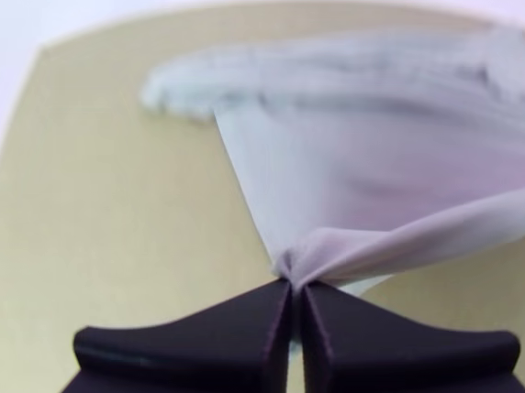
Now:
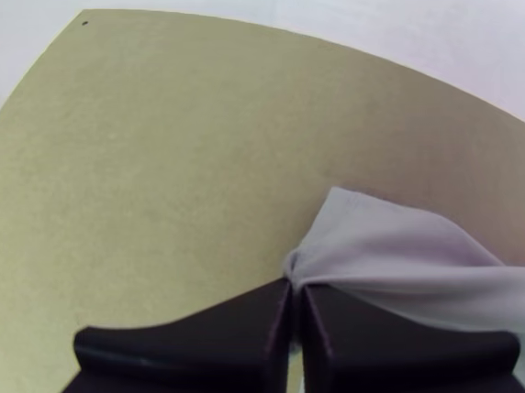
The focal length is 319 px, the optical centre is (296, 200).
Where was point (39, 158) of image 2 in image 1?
[53, 120]
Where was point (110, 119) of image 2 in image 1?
[90, 84]
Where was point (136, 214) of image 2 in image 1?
[118, 113]
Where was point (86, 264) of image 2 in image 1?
[96, 145]
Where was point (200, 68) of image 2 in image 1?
[131, 44]
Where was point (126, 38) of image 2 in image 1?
[82, 48]
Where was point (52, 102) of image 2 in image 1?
[50, 94]
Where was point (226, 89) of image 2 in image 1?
[148, 47]
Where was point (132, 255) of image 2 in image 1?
[120, 129]
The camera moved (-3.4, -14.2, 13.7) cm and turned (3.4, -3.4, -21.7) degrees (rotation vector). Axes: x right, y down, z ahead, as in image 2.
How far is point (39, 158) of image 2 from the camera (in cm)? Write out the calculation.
In image 1: (53, 120)
Lens distortion: too large to triangulate
Estimated depth: about 16.5 cm
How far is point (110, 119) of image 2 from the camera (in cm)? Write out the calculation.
In image 1: (90, 84)
Lens distortion: too large to triangulate
Estimated depth: about 18.6 cm
